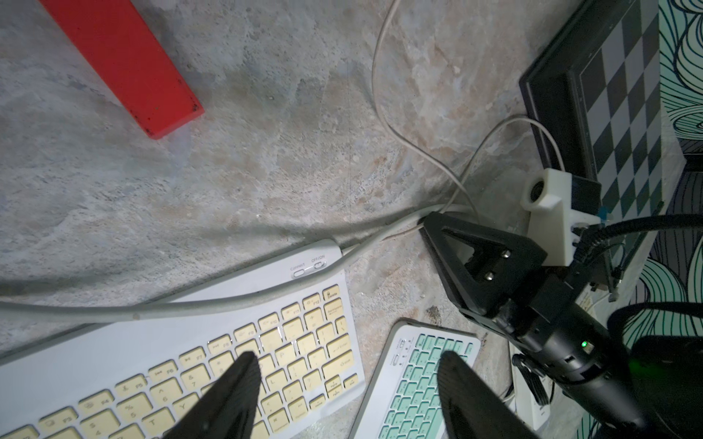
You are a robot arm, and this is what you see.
Guess how far the red block seen at (125,64) is from the lens. Reply in plain English.
As far as I can tell, the red block seen at (125,64) is 0.113 meters from the camera.

Can you tell how far the marble table seen at (266,152) is from the camera? Reply in plain English.
The marble table seen at (266,152) lies at roughly 0.160 meters from the camera.

Estimate depth: point (624,299). Reply in plain English.
The camera is separated from point (624,299) by 0.548 meters.

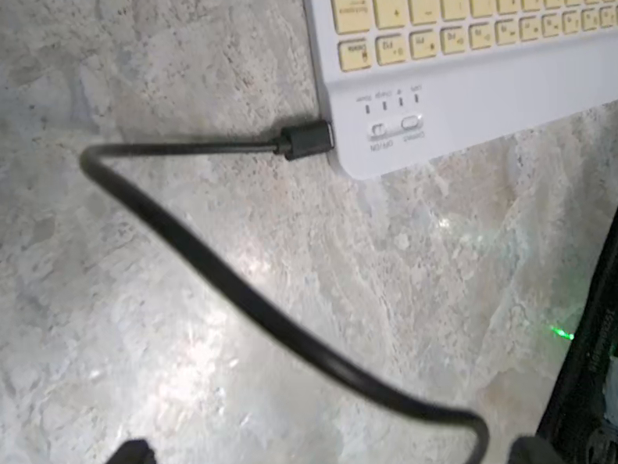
Guess how far point (417,32) is from the lens. Reply in plain English.
As far as I can tell, point (417,32) is 0.195 meters from the camera.

Can you tell how far point (484,301) is from the camera? Reply in plain English.
Point (484,301) lies at roughly 0.237 meters from the camera.

Estimate depth: point (401,258). Reply in plain English.
The camera is separated from point (401,258) by 0.206 meters.

